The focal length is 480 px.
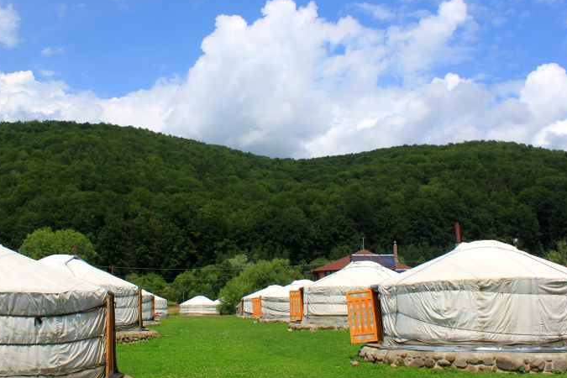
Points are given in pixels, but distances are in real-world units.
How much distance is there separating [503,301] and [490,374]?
4.59 ft

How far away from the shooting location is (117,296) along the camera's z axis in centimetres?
1623

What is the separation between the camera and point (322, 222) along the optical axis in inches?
2414

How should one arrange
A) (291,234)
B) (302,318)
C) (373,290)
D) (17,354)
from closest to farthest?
1. (17,354)
2. (373,290)
3. (302,318)
4. (291,234)

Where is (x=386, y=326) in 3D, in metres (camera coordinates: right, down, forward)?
(2.24, 3.00, 10.53)

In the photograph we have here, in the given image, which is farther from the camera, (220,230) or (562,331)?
(220,230)

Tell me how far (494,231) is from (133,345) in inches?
2122

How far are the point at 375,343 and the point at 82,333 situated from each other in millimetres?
6732

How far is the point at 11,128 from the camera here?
2769 inches

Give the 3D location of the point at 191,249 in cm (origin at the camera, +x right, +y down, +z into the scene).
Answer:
(-1154, 749, 5872)

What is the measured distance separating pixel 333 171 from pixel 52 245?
150 feet

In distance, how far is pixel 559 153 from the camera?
67.5m

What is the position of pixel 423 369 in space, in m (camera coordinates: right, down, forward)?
(2.59, 3.34, 8.99)

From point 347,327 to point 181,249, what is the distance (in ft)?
141

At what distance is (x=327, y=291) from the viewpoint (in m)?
18.4

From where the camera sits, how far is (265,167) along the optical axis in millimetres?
78762

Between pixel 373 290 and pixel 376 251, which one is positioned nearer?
pixel 373 290

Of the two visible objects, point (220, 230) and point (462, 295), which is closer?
point (462, 295)

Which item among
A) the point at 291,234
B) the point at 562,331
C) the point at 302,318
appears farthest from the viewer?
the point at 291,234

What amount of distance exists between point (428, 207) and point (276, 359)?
52579mm

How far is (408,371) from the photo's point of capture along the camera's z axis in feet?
29.0

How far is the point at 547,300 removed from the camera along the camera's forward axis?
9.16m

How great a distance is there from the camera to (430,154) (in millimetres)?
72484
